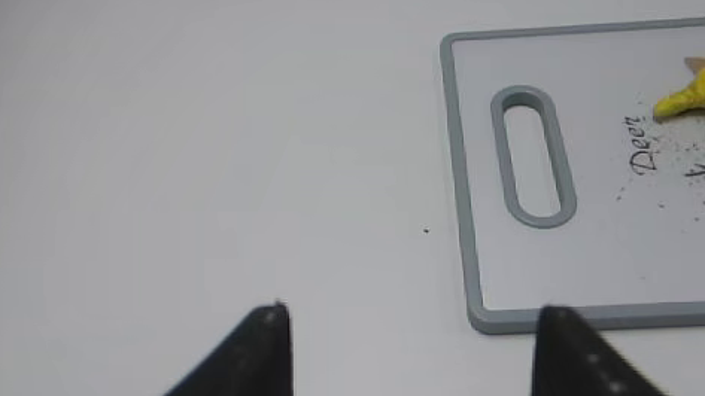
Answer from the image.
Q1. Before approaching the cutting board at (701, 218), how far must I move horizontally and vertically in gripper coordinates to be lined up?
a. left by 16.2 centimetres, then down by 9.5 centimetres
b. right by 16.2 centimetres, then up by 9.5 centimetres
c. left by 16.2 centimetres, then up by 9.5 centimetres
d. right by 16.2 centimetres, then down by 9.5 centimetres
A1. d. right by 16.2 centimetres, then down by 9.5 centimetres

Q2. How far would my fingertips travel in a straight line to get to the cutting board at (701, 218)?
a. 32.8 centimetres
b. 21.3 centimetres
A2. a. 32.8 centimetres

